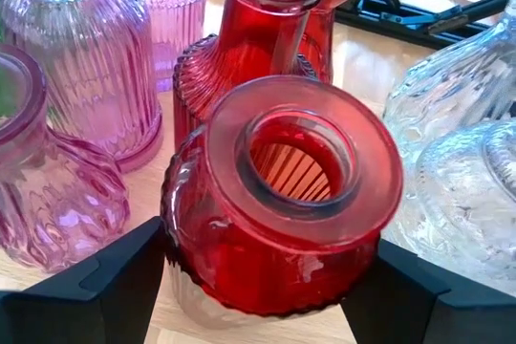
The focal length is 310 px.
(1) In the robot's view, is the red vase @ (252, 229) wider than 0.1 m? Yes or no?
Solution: no
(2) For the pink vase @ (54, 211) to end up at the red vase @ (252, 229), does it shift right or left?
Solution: right
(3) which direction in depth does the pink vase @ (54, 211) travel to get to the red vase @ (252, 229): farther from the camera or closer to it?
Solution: closer
